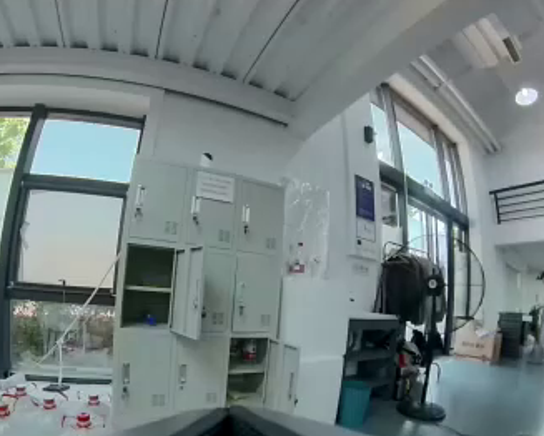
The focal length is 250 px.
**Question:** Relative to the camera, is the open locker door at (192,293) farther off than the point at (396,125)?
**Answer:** No

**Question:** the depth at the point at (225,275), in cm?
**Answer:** 129

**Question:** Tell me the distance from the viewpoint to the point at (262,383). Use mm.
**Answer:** 1301

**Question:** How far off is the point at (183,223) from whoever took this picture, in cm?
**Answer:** 125

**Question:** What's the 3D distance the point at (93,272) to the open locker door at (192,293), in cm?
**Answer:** 108

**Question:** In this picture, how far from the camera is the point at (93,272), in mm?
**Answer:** 1540

